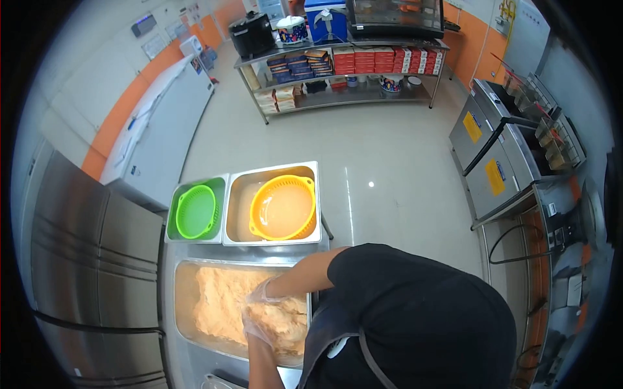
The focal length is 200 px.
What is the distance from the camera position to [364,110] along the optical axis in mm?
2017

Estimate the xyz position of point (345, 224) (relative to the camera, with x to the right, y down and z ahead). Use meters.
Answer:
(0.240, 0.227, 1.639)

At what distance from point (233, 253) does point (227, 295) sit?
17.6 cm

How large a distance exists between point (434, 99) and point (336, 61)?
1.21 metres

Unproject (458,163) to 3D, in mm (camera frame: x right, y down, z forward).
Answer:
(1360, -323, 1528)

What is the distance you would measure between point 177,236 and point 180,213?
9.8cm

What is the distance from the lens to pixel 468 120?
1140 mm

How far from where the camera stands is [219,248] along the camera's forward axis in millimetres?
641

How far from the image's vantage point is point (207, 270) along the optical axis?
0.64m

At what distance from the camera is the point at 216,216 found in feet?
2.14

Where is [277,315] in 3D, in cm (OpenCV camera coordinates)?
(-11.1, 34.1, 49.4)

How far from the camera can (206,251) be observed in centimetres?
64.0

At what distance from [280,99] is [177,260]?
1750mm

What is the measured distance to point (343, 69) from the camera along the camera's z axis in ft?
4.96

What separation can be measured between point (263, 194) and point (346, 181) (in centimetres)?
126.4

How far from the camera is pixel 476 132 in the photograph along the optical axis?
3.555ft

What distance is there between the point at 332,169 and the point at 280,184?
1.16 metres

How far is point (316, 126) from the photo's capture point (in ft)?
6.68
